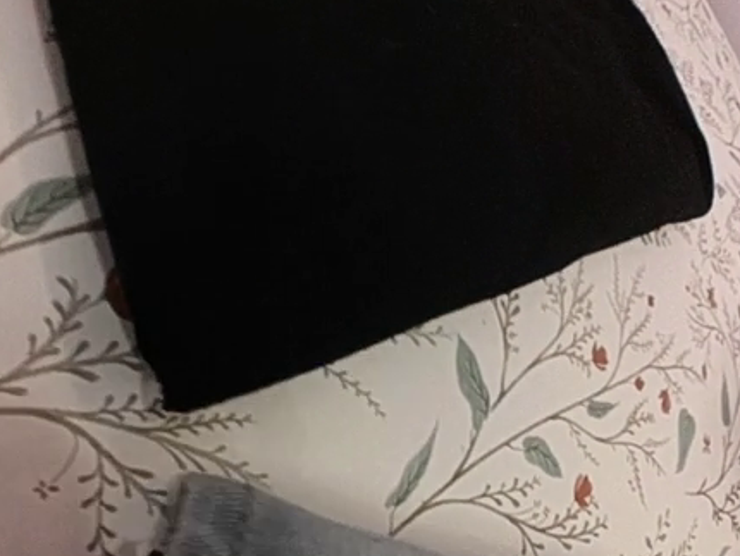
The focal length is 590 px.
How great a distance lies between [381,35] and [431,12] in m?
0.030

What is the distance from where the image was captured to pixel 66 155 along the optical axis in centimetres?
12.5

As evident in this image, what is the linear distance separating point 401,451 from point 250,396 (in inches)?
1.82

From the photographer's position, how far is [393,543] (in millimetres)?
140

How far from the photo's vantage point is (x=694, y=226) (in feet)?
1.020

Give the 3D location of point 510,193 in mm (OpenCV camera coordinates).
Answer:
(44, -27, 181)

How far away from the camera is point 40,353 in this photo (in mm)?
110

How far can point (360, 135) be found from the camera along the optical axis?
0.153 metres

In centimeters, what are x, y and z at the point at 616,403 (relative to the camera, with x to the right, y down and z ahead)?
(10.0, 4.9, 21.8)

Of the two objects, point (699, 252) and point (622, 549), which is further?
point (699, 252)

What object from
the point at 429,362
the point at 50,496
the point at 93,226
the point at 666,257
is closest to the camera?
the point at 50,496

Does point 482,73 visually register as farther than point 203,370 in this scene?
Yes

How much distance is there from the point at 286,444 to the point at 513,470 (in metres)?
0.080

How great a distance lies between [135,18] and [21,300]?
72mm

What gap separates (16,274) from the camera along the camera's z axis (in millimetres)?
111

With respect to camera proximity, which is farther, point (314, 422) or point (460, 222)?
point (460, 222)

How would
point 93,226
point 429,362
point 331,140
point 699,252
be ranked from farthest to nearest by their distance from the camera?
point 699,252 → point 429,362 → point 331,140 → point 93,226

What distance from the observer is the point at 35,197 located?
118mm

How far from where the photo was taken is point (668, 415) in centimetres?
24.1

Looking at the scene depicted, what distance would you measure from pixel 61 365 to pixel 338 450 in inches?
2.79

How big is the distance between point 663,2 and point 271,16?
1.412 ft

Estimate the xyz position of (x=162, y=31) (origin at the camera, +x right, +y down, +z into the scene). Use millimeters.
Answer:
(-49, -61, 128)

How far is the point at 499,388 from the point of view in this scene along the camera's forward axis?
182mm
